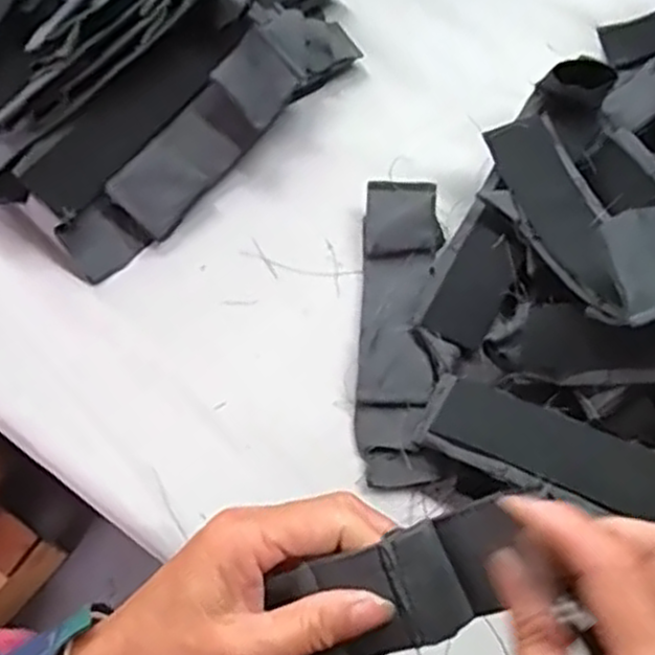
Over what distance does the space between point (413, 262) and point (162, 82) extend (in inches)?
7.83

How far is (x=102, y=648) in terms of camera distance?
0.926 feet

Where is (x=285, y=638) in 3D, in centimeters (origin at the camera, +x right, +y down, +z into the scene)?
(-1.6, 11.5, 27.9)

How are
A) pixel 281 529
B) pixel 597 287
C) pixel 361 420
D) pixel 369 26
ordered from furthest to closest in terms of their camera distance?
pixel 369 26
pixel 361 420
pixel 597 287
pixel 281 529

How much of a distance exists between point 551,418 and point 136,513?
0.25 metres

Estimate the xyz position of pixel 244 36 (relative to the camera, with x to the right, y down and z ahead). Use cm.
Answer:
(-5.2, -18.6, 53.5)

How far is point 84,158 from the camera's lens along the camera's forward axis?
0.53 m

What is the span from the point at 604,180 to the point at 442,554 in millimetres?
280

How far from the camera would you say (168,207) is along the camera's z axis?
534 millimetres

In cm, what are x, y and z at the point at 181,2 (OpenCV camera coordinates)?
(-8.8, -19.8, 51.7)

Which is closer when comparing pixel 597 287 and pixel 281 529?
pixel 281 529

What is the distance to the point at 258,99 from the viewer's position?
0.53 metres

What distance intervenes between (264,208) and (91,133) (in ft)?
0.38

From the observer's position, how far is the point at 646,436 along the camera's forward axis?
1.276 feet

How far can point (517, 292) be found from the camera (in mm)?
463

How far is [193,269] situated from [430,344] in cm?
16.9

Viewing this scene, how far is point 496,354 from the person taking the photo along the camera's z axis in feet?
1.44

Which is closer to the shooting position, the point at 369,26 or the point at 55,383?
the point at 55,383

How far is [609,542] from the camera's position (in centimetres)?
23.4

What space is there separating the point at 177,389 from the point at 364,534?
0.739 feet

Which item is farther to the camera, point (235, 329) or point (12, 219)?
point (12, 219)

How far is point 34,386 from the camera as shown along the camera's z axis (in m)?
0.51

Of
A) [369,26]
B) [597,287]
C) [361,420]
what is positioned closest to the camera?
[597,287]
